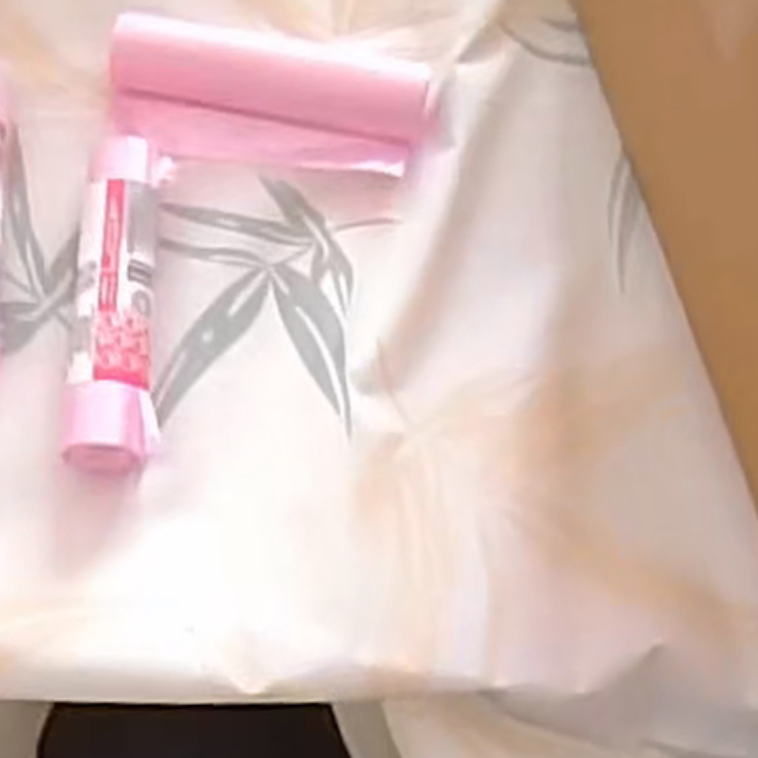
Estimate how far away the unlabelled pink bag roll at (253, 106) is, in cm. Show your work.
Edge pixels: (110, 77), (433, 127)
Actual size ≈ 12.3 cm
Size in the image = √((433 - 110)² + (127 - 77)²) = 327 px
Focal length ≈ 1340 px
Distance = focal length · actual size / size in the image = 1340 · 12.3 / 327 = 50.4 cm
